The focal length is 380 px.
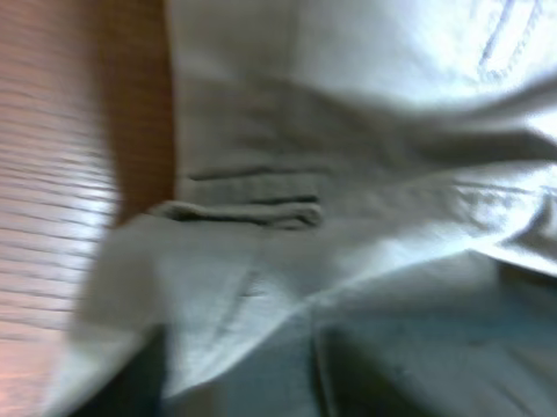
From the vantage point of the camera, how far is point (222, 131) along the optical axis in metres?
0.134

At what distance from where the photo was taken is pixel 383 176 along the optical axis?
148 mm

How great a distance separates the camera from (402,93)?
137 mm

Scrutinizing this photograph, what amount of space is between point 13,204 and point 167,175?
55 millimetres

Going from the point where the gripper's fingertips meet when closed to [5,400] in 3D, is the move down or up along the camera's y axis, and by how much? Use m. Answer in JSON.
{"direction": "down", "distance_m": 0.049}

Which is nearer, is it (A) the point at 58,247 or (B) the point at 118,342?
(A) the point at 58,247

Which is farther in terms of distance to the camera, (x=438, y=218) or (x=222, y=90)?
(x=438, y=218)

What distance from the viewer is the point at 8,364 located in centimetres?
14.6

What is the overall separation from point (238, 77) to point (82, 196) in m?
0.070

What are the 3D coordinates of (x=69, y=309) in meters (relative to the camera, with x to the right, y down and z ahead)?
(-0.085, 0.041, 0.145)

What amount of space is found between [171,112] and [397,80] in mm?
80

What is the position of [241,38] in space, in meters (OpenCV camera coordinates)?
(-0.012, -0.055, 0.121)

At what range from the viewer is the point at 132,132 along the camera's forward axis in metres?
0.128

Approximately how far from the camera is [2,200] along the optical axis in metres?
0.124

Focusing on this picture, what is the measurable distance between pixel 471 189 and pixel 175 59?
0.390 ft

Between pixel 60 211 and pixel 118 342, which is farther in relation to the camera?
pixel 118 342

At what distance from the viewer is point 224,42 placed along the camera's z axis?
12.1cm

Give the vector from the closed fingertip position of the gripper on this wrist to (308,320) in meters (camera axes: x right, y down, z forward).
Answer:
(0.021, 0.015, 0.071)

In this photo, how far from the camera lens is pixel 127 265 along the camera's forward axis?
0.468 ft

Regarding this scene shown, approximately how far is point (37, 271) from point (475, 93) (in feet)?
0.578

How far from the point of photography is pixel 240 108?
131 mm

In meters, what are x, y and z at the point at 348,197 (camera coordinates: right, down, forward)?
(0.027, -0.004, 0.148)

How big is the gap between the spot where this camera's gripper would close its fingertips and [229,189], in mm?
62

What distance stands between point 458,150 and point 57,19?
146 millimetres

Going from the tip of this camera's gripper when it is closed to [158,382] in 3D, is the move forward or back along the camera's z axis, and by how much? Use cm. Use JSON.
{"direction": "back", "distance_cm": 2.8}
